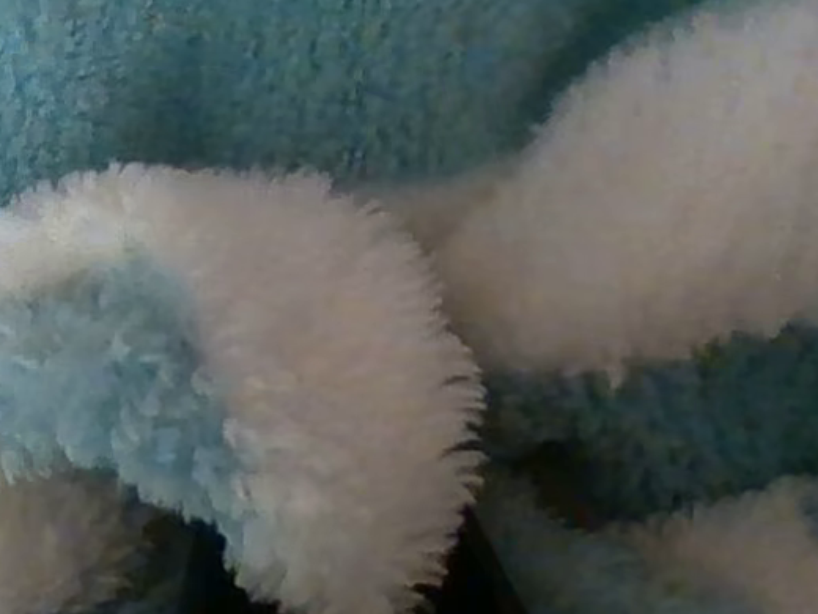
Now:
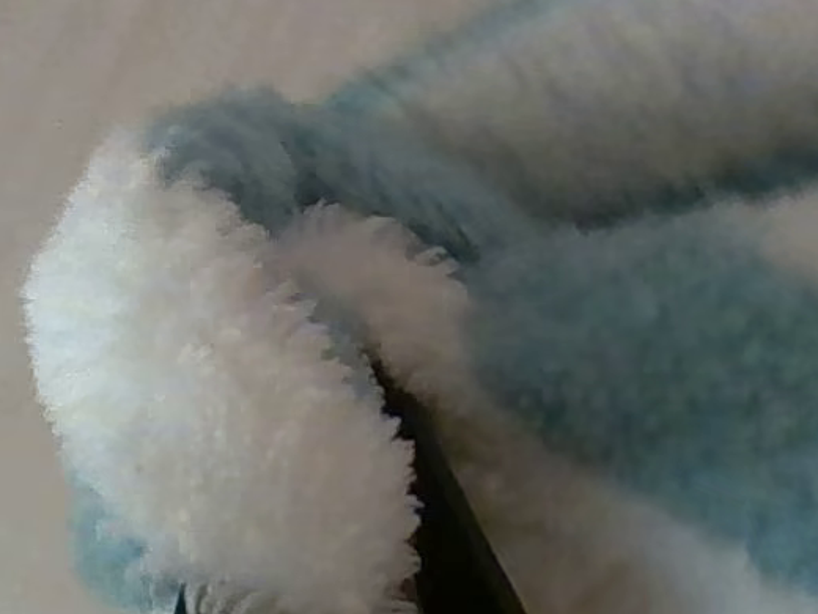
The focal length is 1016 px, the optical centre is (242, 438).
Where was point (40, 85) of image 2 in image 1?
out of view
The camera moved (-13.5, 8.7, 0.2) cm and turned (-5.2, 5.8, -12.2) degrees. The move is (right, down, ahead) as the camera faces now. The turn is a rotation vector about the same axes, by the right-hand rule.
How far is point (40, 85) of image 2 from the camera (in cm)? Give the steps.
Same point in image 1: out of view, so can't triangulate
Depth ~ 22.0 cm
